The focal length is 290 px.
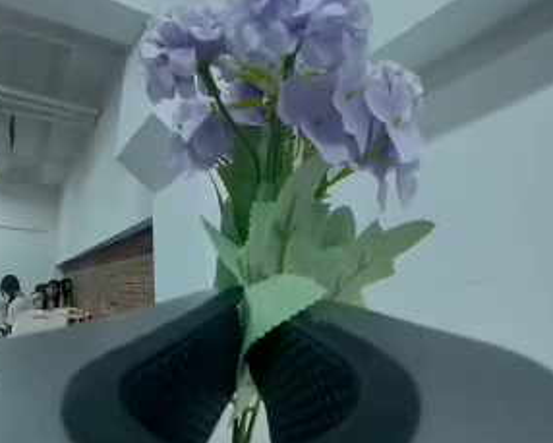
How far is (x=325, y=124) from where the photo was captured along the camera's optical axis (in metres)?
0.10

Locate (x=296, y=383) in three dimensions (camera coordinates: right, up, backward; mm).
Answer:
(7, -49, -87)

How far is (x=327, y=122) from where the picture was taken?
104 mm

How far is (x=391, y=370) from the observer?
65 mm

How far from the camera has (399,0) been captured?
0.21 m

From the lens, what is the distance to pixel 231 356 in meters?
0.10

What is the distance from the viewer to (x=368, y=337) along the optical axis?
7.6 centimetres

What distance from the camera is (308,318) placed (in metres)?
0.09

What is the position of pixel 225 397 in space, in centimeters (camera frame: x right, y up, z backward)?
(-1.7, -6.2, -9.9)

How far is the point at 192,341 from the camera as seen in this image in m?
0.08

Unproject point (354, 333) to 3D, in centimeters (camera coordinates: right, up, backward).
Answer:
(2.1, -3.0, -7.8)

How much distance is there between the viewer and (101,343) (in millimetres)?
63
